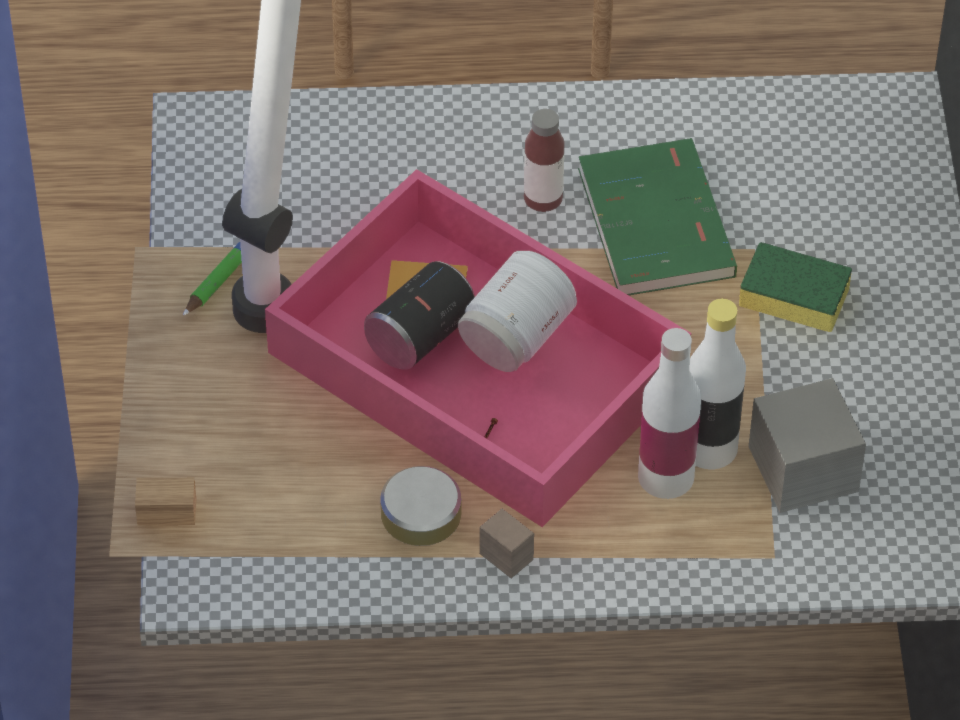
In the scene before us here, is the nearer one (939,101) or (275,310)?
(275,310)

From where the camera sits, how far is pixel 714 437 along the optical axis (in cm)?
362.9

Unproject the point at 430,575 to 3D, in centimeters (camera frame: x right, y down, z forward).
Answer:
(-5.2, 22.5, 358.6)

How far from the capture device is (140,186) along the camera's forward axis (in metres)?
4.959

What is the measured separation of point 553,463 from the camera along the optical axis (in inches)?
141.08

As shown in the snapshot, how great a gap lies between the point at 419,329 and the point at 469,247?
0.191 metres

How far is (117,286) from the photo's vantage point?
4841mm

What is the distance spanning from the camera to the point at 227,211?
3.674m

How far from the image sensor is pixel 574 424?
3707 millimetres

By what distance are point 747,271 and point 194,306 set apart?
0.612m

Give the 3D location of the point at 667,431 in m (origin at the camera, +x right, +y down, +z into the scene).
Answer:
(0.194, 0.074, 3.558)

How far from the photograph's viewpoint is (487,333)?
3.635 m

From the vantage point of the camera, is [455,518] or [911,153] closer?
[455,518]

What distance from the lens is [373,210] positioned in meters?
3.802

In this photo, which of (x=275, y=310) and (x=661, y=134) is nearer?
(x=275, y=310)

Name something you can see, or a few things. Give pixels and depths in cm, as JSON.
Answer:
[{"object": "marker", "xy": [215, 279], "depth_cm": 381.4}]

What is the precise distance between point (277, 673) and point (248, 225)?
0.945 m

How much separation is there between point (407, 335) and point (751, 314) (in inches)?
15.70
